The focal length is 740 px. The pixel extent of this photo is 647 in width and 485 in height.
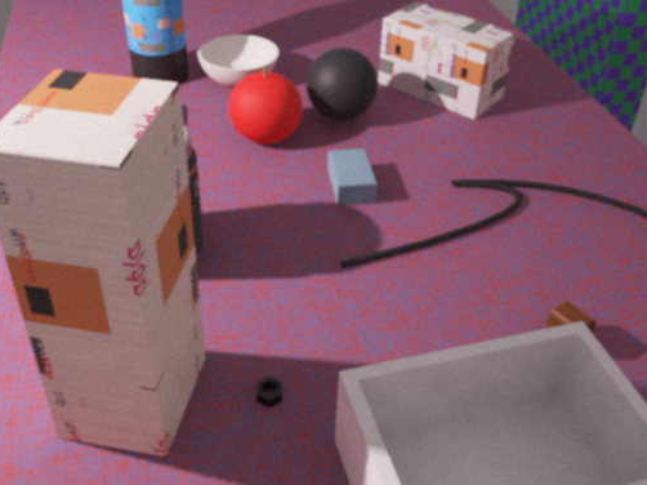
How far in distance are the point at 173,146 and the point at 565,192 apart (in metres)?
0.40

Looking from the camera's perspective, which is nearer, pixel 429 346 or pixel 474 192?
pixel 429 346

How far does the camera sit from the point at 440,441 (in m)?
0.45

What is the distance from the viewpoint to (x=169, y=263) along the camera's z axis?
0.39m

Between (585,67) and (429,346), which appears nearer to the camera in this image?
(429,346)

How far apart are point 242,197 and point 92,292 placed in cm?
28.3

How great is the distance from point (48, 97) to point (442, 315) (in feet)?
1.01

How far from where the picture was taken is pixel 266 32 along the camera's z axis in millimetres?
889

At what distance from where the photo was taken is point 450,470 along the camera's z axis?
433 mm

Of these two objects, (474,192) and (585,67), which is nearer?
(474,192)

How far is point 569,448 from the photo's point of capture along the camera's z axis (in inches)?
17.59

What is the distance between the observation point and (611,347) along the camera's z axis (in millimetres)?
513

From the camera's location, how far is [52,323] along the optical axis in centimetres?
37.7

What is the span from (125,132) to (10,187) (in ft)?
0.18

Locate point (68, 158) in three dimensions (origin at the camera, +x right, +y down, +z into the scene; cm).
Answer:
(-10.7, -3.6, 30.7)

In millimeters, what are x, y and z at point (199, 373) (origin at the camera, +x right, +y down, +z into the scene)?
(-81, 84, 482)

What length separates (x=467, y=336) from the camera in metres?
0.52
